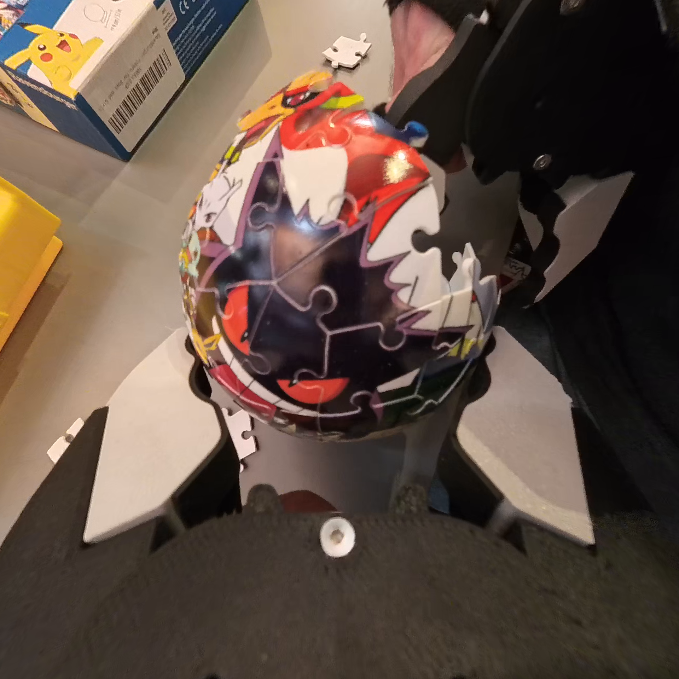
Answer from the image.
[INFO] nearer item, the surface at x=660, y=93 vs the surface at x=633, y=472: The surface at x=660, y=93.
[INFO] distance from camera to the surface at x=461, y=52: 8 centimeters.
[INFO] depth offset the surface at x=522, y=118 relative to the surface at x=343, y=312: 3 centimeters.
